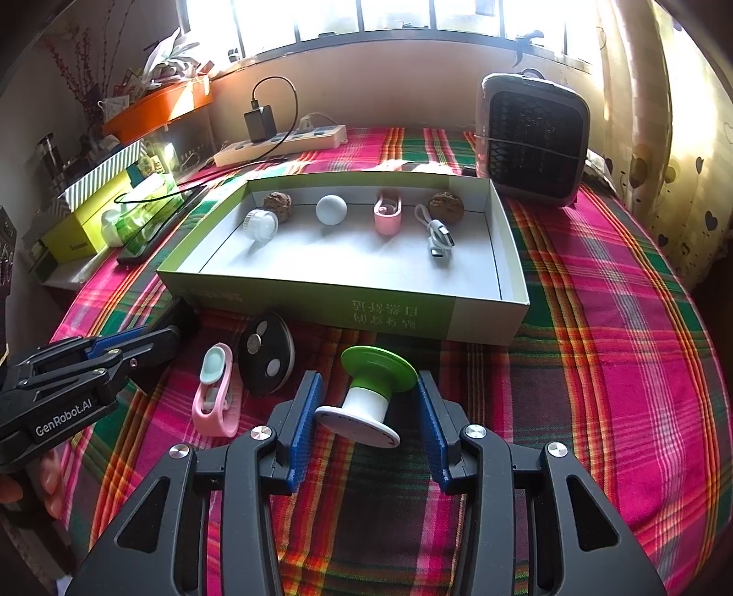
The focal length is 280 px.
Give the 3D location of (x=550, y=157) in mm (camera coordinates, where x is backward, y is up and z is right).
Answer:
(-194, 141, 175)

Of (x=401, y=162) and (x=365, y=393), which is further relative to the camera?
(x=401, y=162)

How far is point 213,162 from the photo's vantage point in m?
0.48

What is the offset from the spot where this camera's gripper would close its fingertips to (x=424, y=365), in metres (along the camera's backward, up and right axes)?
(-0.015, 0.006, 0.031)

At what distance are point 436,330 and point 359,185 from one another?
0.531 feet

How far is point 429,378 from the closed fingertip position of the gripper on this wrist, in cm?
3.3

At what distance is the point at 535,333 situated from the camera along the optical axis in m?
0.15

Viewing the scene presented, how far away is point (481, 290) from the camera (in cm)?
17.2

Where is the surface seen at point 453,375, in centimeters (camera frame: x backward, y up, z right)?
(-13.8, -3.5, 4.6)

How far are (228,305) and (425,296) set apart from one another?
12.7 centimetres

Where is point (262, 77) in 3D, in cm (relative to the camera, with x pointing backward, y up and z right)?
(-43.7, 50.8, -22.5)

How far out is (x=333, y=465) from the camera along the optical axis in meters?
0.11

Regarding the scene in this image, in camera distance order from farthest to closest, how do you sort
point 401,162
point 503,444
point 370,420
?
1. point 401,162
2. point 370,420
3. point 503,444

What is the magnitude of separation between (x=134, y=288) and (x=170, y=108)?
0.42m

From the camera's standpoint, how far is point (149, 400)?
0.14m

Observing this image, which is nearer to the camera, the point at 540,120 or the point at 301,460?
the point at 301,460

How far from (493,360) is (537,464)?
0.270 feet

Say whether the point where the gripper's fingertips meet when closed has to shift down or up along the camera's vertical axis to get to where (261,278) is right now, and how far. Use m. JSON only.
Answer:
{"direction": "up", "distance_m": 0.052}

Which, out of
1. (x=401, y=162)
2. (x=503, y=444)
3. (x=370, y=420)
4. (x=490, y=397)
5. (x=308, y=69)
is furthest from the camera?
(x=308, y=69)

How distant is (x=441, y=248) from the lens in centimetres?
19.5

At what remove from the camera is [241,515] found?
0.151ft

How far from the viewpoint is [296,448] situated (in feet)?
0.24

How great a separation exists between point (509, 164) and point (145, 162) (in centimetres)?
70.2

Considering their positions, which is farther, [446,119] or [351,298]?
[446,119]

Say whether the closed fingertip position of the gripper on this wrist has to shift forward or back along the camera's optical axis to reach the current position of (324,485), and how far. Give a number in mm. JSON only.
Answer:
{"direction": "back", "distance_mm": 21}

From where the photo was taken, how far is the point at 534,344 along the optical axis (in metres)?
0.14

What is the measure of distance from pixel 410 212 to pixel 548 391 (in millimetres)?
183
